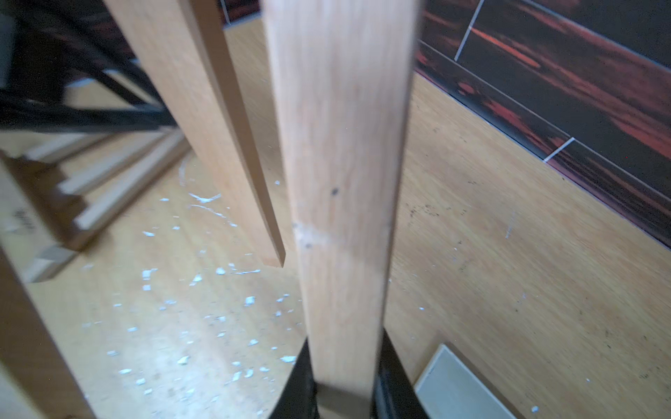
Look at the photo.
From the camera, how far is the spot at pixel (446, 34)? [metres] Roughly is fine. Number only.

0.43

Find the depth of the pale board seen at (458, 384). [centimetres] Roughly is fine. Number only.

25

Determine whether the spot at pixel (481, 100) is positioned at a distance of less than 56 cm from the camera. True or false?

True

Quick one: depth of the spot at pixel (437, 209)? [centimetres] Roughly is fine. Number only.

34

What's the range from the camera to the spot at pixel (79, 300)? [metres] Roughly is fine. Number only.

0.26

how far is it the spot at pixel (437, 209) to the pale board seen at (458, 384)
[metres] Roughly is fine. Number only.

0.20

